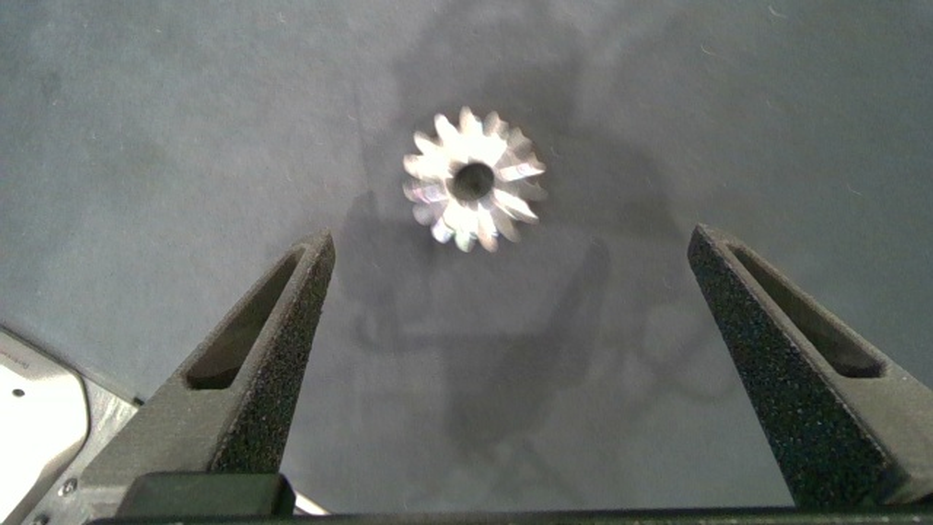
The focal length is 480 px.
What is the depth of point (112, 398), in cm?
29.9
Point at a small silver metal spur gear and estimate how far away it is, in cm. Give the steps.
Location: (471, 190)
Opposite edges: (428, 225), (521, 132)
Size in the image = √((521 − 428)² + (225 − 132)²) = 132 px
Physical size ≈ 4.4 cm
Depth = focal length × physical size / size in the image = 480 × 4.4 / 132 = 16.0 cm
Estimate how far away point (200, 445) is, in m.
0.066
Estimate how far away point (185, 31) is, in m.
0.155
